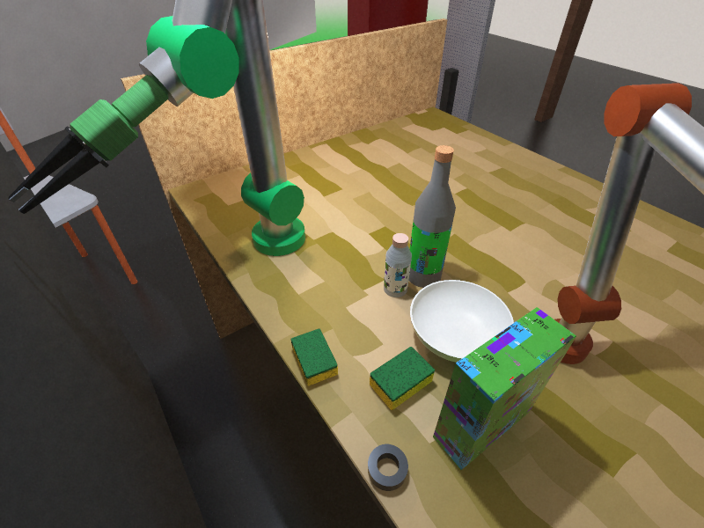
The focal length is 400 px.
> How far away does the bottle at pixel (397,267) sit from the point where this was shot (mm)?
773
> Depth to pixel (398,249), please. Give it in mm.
758
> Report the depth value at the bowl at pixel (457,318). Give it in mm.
786
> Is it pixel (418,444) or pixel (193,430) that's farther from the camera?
pixel (193,430)
